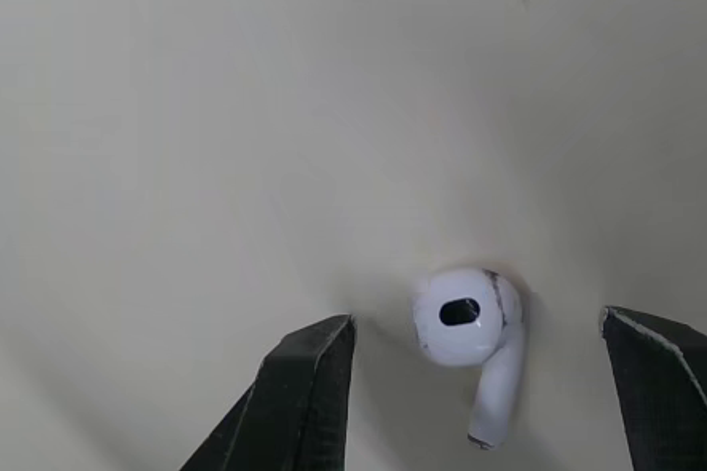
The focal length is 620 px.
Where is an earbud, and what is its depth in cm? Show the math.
Pixel: (468, 310)
Endpoints: (430, 358), (522, 358)
Apparent size = 522 - 430 = 92 px
Real size ≈ 1.6 cm
Depth = focal length × real size / apparent size = 620 × 1.6 / 92 = 10.8 cm
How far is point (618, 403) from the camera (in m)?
0.106
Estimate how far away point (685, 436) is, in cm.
7.3
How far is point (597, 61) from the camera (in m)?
0.094
